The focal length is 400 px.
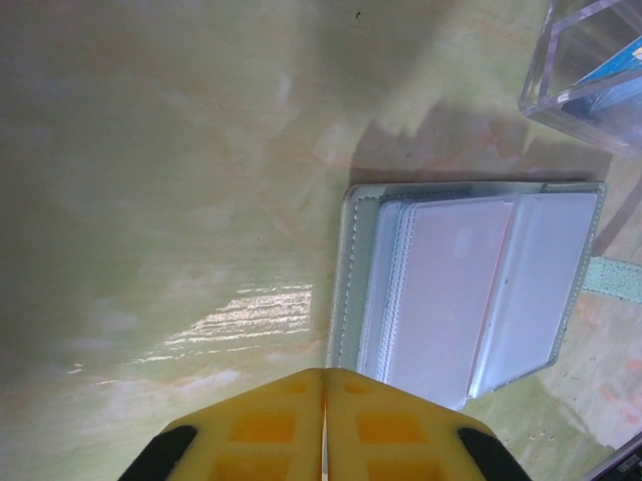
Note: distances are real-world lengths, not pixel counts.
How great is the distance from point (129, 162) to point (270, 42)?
43mm

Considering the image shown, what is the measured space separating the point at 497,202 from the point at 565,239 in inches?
2.64

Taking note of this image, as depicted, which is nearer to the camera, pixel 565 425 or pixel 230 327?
pixel 230 327

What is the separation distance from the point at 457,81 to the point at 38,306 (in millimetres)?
132

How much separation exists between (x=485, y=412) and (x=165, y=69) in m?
0.216

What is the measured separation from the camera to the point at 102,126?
0.080 m

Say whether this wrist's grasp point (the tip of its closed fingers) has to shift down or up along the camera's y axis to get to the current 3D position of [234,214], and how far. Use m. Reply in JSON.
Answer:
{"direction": "up", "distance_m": 0.036}

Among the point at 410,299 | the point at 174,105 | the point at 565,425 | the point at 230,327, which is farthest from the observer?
the point at 565,425

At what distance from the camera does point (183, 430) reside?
0.064m

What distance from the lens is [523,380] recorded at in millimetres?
222

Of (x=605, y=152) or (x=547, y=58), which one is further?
(x=605, y=152)

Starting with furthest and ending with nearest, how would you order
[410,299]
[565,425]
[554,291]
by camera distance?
[565,425]
[554,291]
[410,299]

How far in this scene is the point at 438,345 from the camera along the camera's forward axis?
0.146 meters

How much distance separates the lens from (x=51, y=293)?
0.085 m

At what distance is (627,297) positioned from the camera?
0.209 m

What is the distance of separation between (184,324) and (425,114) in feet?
0.314

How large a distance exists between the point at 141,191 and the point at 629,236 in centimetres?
27.7

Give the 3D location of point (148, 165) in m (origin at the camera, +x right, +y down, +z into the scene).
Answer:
(-0.038, -0.017, 0.087)

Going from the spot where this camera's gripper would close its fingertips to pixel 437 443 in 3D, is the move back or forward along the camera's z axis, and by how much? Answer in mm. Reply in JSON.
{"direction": "back", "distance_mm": 35}

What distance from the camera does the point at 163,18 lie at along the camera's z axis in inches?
3.17

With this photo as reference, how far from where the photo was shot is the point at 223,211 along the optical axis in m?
0.100

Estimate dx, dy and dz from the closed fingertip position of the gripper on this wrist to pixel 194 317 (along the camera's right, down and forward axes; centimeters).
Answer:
(-3.5, -0.9, 0.9)

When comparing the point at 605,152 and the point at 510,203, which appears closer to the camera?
the point at 510,203

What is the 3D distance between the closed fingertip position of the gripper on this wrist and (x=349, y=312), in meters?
0.037

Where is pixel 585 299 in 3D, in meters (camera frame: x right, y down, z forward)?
(0.158, 0.035, 0.233)

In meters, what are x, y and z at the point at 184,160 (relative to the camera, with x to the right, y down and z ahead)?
(-0.032, -0.018, 0.091)

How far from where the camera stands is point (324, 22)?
0.099 m
